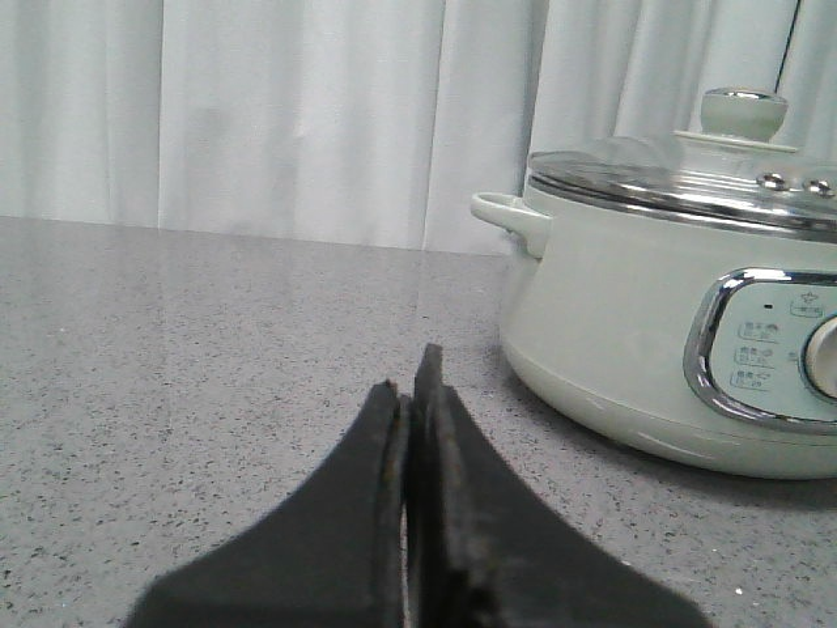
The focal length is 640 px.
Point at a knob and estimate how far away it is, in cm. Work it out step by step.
Pixel: (743, 114)
Edge pixels: (739, 139), (746, 90)
Apparent size = sqrt((746 - 739)**2 + (139 - 90)**2) = 49 px
True size ~ 2.7 cm
Depth = focal length * true size / apparent size = 640 * 2.7 / 49 = 35.3 cm
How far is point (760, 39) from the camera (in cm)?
72.0
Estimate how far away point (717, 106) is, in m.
0.373
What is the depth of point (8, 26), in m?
0.682
